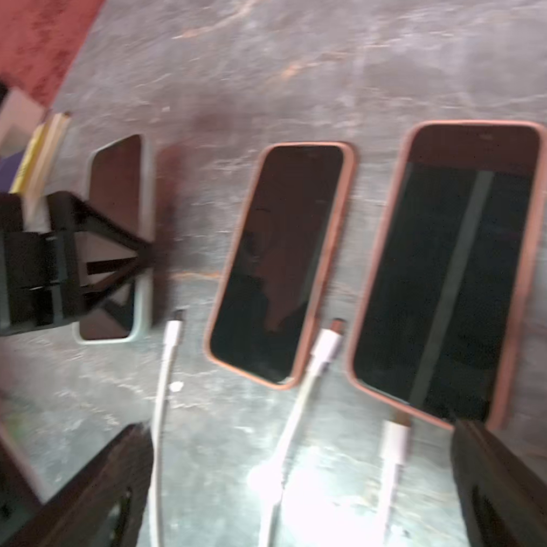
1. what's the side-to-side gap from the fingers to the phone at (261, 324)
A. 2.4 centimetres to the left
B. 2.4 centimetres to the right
A.
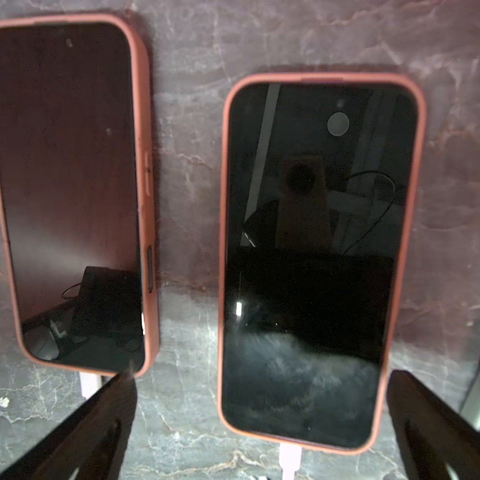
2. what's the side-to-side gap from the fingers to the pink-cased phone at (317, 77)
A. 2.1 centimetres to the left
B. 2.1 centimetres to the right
B.
